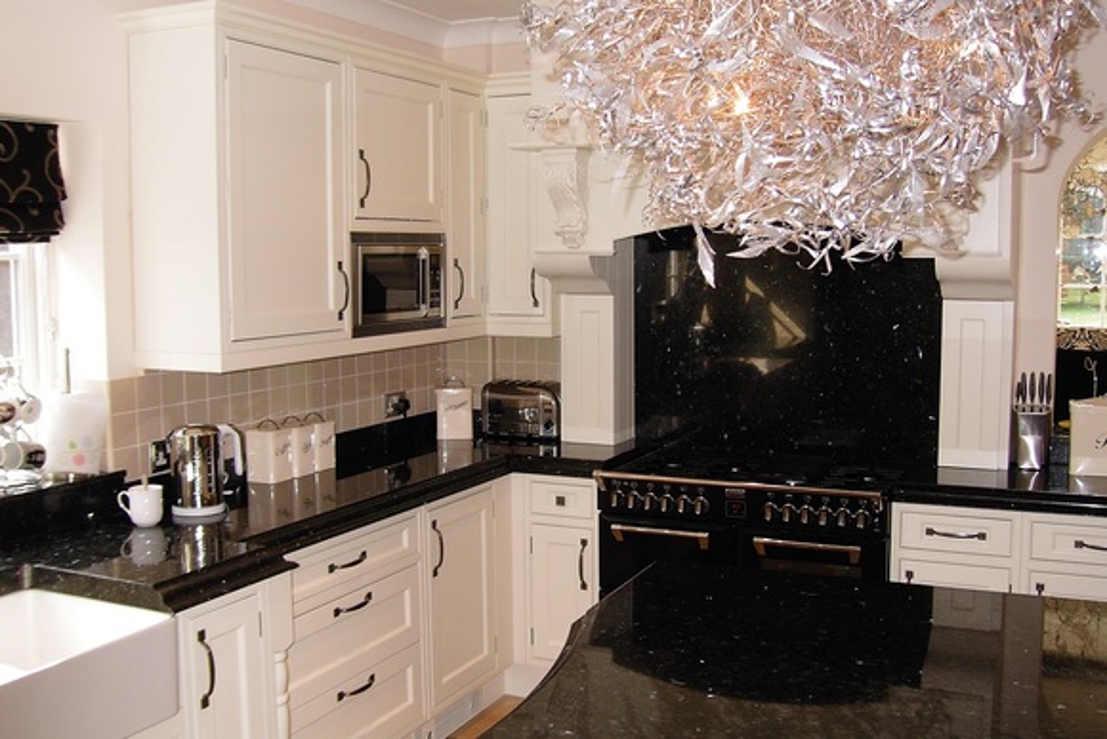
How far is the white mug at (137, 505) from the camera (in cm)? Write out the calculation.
Opposite edges: (117, 505), (163, 505)
Real size ≈ 13.1 cm
Size in the image = 163 - 117 = 46 px
Focal length ≈ 1210 px
Distance = focal length * real size / size in the image = 1210 * 13.1 / 46 = 344.6 cm
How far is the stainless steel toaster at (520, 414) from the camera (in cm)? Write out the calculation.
Opposite edges: (480, 410), (560, 410)
Real size ≈ 33.4 cm
Size in the image = 560 - 480 = 80 px
Distance = focal length * real size / size in the image = 1210 * 33.4 / 80 = 505.2 cm
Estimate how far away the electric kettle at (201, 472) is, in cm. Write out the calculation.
Opposite edges: (205, 424), (205, 520)
Real size ≈ 28.1 cm
Size in the image = 520 - 424 = 96 px
Distance = focal length * real size / size in the image = 1210 * 28.1 / 96 = 354.2 cm
